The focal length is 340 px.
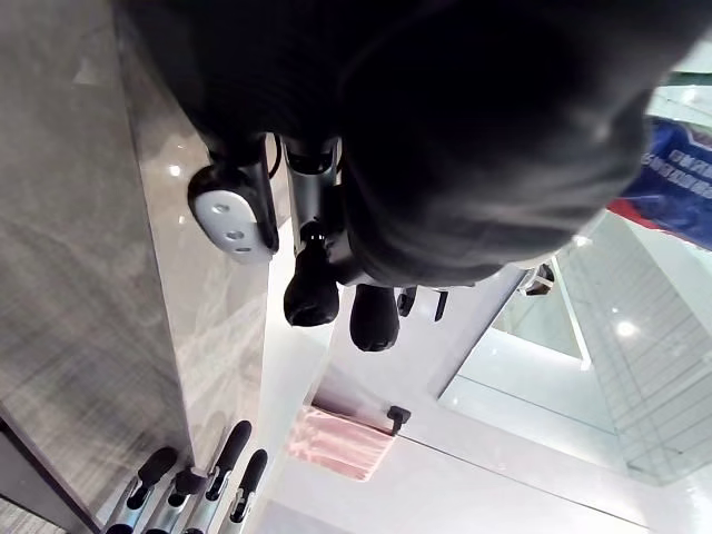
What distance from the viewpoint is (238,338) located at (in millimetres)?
181

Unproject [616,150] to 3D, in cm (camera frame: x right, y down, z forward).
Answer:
(3.8, -1.9, 4.9)

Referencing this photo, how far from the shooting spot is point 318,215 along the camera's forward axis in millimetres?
97

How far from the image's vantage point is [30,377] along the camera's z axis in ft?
0.581

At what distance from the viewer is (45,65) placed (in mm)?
69

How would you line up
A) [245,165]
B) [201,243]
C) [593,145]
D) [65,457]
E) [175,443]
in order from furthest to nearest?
[65,457] > [175,443] > [201,243] > [245,165] > [593,145]

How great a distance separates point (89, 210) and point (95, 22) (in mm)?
46

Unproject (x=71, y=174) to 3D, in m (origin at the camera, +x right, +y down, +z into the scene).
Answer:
(-0.073, -0.026, 0.083)

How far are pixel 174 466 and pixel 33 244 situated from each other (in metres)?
0.142

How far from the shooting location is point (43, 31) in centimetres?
6.5

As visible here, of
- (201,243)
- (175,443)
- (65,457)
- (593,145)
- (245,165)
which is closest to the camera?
(593,145)

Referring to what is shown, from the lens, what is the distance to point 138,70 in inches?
2.77

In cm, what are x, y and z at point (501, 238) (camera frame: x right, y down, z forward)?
(2.6, -0.8, 6.3)

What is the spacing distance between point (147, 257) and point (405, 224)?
8.3 centimetres

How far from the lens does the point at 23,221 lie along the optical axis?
9.9cm

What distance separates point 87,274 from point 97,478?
218 mm

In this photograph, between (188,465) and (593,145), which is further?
(188,465)

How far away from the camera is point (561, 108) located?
0.147ft

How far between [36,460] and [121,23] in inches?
12.78

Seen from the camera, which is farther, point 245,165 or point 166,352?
point 166,352

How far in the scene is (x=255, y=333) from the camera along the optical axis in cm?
20.0

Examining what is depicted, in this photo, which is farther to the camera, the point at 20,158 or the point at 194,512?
the point at 194,512

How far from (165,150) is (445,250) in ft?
0.245
